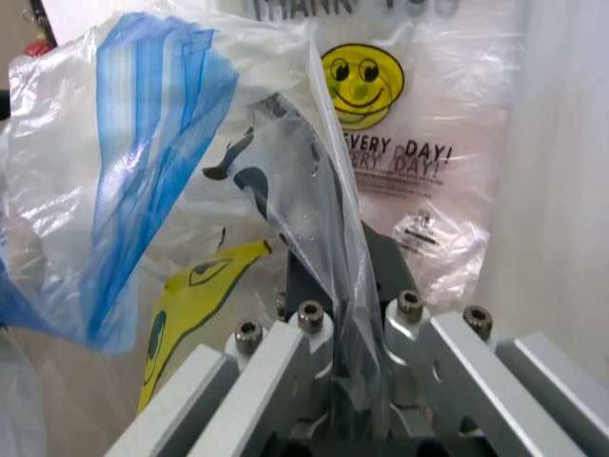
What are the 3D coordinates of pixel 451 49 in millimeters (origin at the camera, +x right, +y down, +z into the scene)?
(142, -129, 291)

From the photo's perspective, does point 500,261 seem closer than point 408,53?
No

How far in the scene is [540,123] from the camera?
11.88 inches

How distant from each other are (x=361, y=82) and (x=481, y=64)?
0.121m

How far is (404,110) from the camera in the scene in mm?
336

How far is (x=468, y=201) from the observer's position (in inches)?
12.72

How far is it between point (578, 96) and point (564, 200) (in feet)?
0.261

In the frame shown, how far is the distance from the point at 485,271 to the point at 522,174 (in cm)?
10.4

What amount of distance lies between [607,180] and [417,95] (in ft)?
0.613

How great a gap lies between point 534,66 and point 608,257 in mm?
170

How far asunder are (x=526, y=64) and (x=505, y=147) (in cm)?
6.2

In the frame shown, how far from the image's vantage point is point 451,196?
0.334 metres

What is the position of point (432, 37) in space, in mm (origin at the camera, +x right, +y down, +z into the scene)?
(127, -140, 297)

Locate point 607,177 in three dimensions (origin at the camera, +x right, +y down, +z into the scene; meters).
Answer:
(0.291, -0.038, 0.291)

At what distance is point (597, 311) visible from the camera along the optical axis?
340mm

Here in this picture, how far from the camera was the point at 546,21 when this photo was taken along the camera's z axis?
271 mm

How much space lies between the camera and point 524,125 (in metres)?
0.308

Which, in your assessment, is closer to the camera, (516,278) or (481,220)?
(481,220)

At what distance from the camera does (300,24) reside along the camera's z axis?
0.358 m

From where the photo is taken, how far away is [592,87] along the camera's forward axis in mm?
273

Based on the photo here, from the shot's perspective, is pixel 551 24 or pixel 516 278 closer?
pixel 551 24
